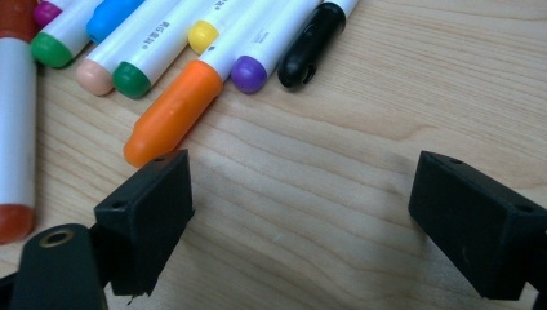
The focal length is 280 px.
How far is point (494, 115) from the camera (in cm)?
12.1
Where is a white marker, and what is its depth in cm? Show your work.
Location: (256, 65)
Opposite edges: (259, 31), (284, 48)
Size in pixels = sqrt((284 - 259)^2 + (48 - 31)^2) = 30 px
True size ≈ 1.3 cm
Depth = focal length * true size / size in pixels = 280 * 1.3 / 30 = 12.1 cm
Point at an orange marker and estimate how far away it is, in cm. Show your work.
Location: (168, 119)
Opposite edges: (186, 66), (218, 92)
Size in pixels = sqrt((218 - 186)^2 + (92 - 66)^2) = 41 px
True size ≈ 1.6 cm
Depth = focal length * true size / size in pixels = 280 * 1.6 / 41 = 10.9 cm
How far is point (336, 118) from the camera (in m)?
0.122
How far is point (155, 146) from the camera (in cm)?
10.3
